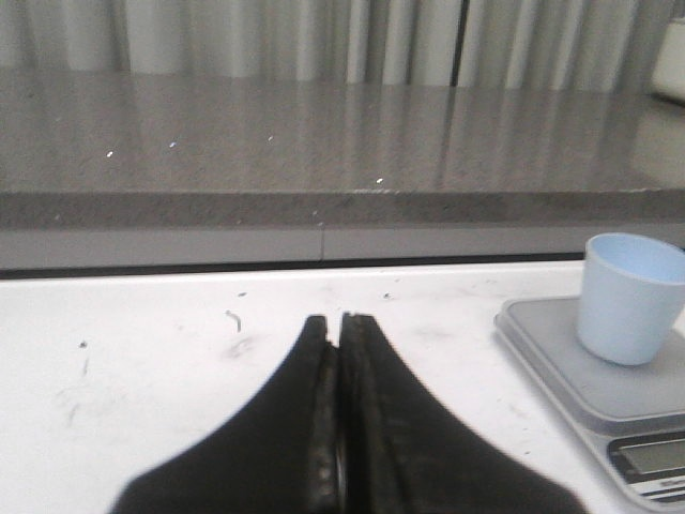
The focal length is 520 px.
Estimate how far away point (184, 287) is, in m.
0.531
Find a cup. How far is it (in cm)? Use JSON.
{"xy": [632, 302], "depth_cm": 37.4}
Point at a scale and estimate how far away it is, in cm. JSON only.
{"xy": [626, 411], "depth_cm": 36.3}
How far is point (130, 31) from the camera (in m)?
1.040
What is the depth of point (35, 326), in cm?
45.9
